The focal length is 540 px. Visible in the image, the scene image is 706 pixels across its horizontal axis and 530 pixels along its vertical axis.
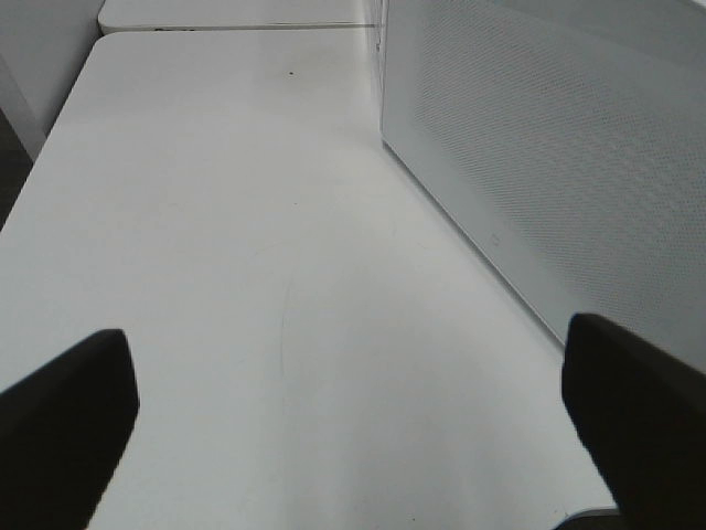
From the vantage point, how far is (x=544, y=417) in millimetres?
371

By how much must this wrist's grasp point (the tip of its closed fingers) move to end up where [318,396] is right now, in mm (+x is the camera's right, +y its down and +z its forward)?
(-23, 77, 258)

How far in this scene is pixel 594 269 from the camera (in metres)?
0.339

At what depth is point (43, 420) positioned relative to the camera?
0.290 feet

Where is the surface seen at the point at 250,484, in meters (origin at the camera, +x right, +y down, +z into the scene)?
(-0.062, 0.152, 0.342)

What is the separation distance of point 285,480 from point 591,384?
278mm

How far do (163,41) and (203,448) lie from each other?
0.518 metres

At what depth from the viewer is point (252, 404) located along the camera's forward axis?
0.375 meters

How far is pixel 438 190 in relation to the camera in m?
0.483

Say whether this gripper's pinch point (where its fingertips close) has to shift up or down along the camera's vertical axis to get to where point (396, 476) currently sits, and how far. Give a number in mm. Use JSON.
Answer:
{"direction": "down", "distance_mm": 117}

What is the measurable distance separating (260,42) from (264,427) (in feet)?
1.603

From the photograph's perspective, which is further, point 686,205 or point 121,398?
point 686,205

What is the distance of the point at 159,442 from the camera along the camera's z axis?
1.176ft

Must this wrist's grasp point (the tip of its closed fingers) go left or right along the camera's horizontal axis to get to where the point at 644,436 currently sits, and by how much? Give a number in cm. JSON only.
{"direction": "right", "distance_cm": 5.0}

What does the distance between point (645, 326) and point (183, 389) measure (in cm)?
30.0

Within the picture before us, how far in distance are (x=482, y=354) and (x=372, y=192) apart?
0.608 feet

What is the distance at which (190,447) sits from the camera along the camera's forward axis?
1.170 ft

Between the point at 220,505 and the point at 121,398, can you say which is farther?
the point at 220,505

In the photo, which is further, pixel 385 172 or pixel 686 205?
pixel 385 172

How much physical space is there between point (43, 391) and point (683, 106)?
270 mm

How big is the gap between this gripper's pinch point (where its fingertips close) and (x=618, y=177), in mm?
237

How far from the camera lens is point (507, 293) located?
0.437 m

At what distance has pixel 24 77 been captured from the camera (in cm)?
54.7

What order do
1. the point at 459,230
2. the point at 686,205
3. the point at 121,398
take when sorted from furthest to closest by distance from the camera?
the point at 459,230 > the point at 686,205 > the point at 121,398

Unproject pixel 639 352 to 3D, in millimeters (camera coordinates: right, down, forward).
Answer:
(52, 20, 99)

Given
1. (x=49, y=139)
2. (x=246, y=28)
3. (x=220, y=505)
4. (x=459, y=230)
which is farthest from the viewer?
(x=246, y=28)

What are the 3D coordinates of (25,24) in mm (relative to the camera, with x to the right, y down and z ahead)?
(-325, -216, 548)
